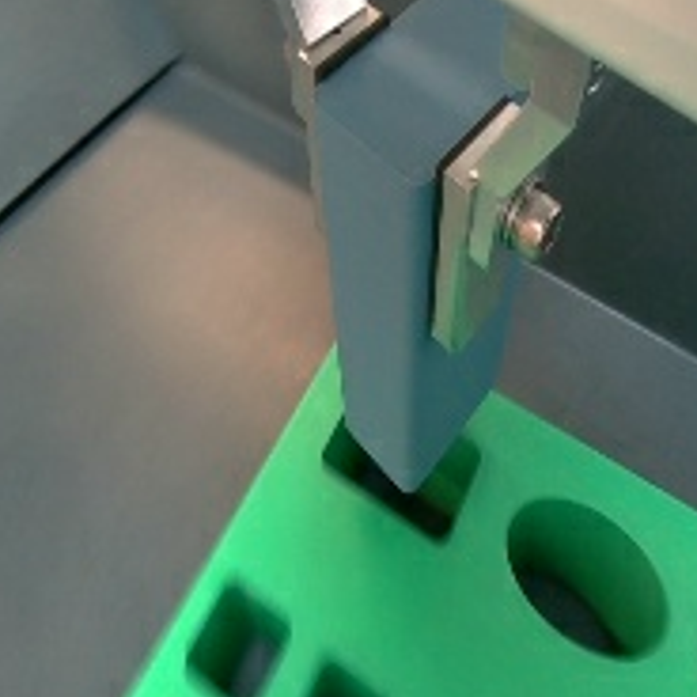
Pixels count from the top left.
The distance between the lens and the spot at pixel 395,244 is 12 centimeters.
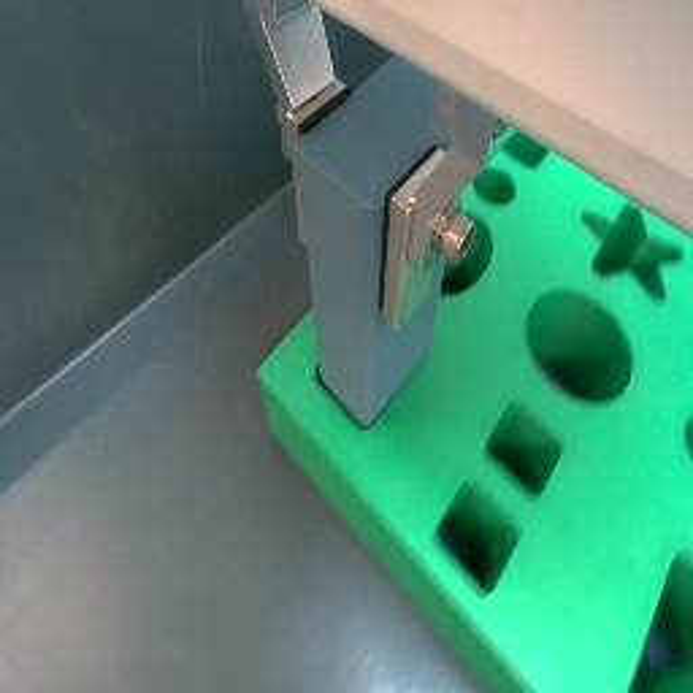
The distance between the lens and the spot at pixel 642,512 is 18 centimeters.
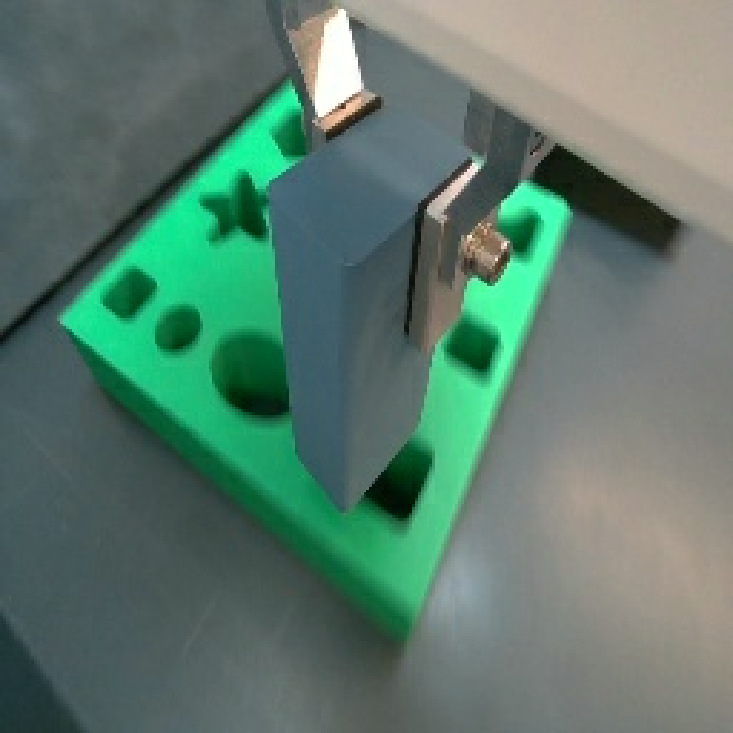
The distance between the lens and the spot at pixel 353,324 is 11 centimeters.
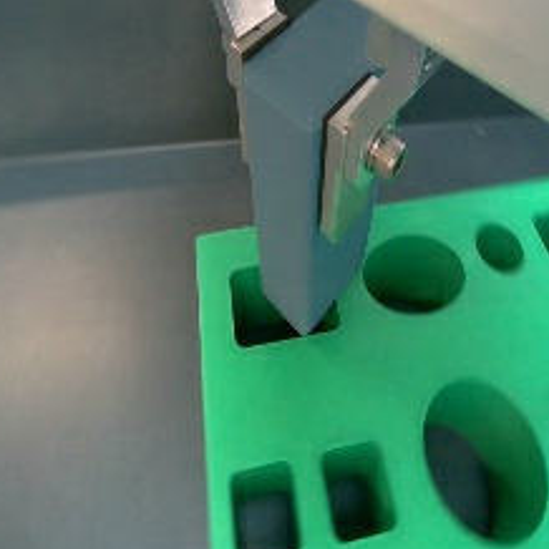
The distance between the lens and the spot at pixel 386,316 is 20 centimeters.
